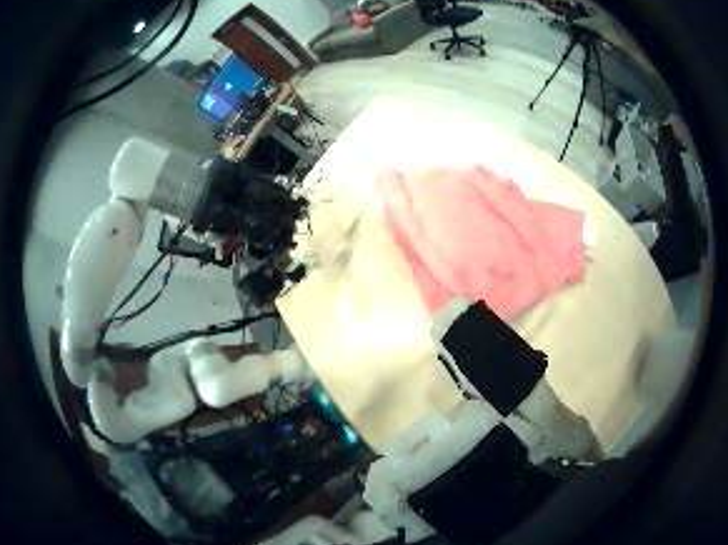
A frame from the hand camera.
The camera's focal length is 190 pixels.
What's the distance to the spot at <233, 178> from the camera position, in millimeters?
Depth: 194 millimeters.
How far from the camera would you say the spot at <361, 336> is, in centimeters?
It's roughly 41.5 centimeters from the lens.
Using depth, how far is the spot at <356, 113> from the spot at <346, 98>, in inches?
Around 18.4 inches, point to point.
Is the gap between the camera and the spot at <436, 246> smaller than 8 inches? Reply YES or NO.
NO
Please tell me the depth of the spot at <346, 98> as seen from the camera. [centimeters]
Somewhere near 170.8 centimeters.
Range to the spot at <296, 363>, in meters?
Depth: 0.469 meters.
